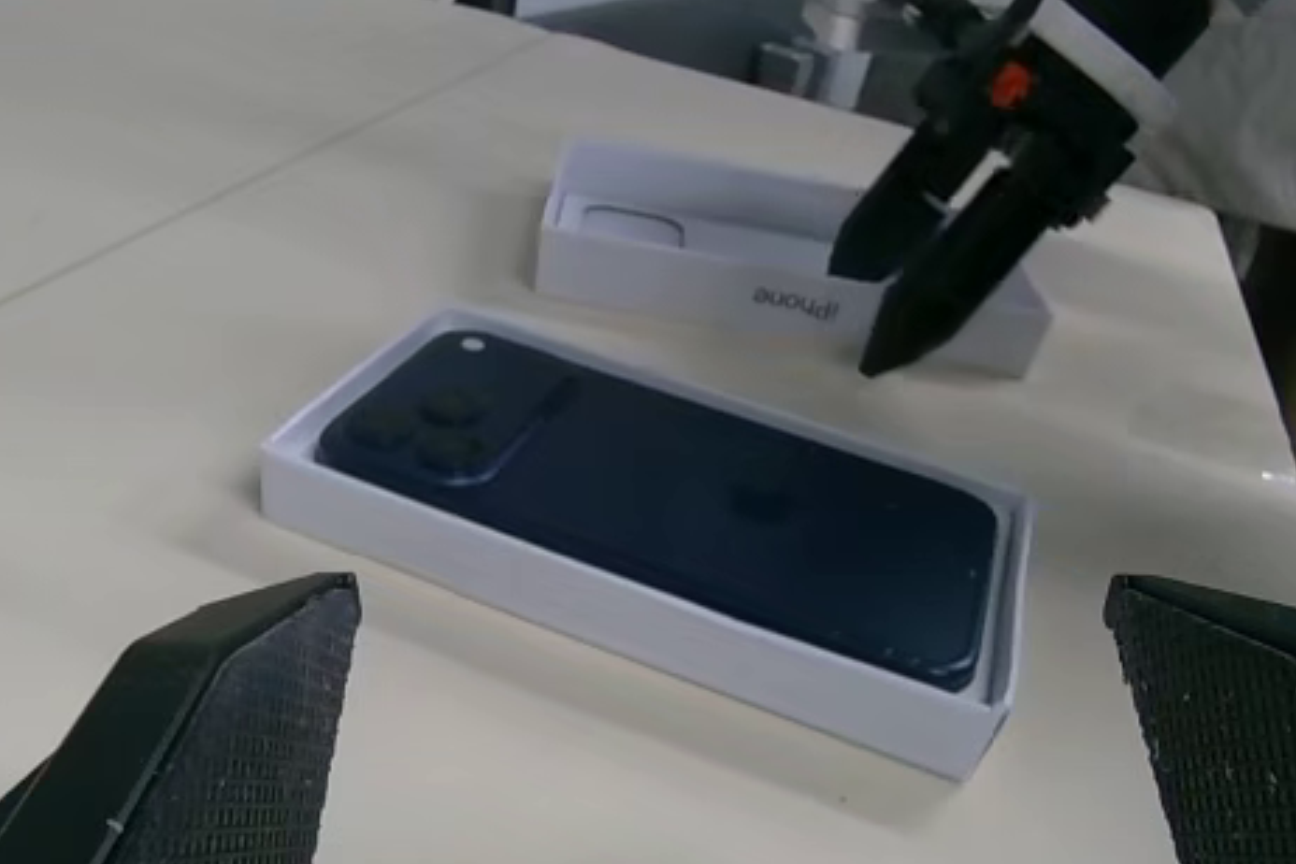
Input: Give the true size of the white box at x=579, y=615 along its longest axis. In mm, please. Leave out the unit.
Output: 167
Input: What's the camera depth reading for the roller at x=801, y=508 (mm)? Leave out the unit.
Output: not in frame
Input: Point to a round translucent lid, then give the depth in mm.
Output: round translucent lid not found
